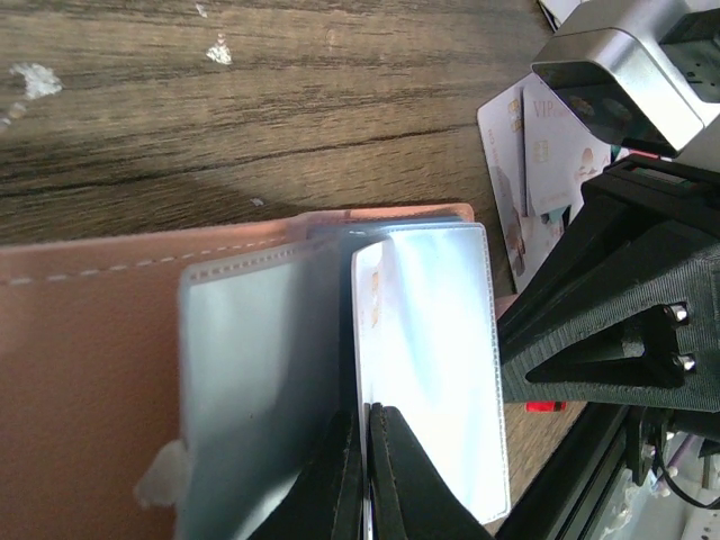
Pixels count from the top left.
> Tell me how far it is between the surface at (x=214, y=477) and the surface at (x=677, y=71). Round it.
Approx. 0.14 meters
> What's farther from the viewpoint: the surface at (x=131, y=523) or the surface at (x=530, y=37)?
The surface at (x=530, y=37)
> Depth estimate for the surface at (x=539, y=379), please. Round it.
Approx. 0.15 meters
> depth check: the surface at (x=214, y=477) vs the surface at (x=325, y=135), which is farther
The surface at (x=325, y=135)
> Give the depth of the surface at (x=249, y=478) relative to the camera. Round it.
Approx. 0.09 meters
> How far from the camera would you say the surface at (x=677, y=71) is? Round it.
Approx. 0.11 meters
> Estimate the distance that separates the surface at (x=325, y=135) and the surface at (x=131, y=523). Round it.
Approx. 0.09 meters
